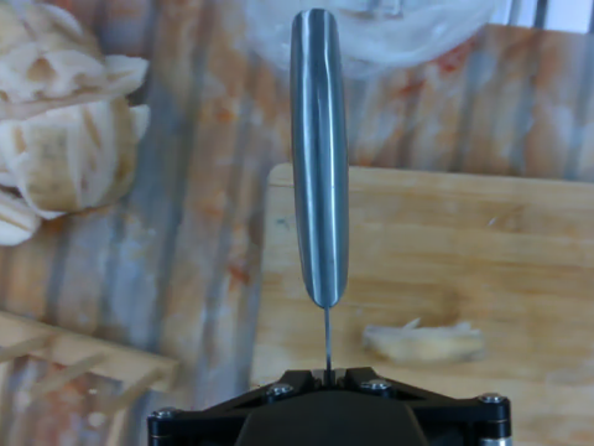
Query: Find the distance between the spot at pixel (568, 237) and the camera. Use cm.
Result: ~37.6 cm
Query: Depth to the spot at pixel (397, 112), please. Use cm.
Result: ~40.9 cm
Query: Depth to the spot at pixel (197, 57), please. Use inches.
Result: ~16.9 in
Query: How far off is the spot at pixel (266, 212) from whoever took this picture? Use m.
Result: ~0.403 m
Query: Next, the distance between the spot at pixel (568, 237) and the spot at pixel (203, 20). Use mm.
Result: ~308 mm
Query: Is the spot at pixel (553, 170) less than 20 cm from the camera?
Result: no
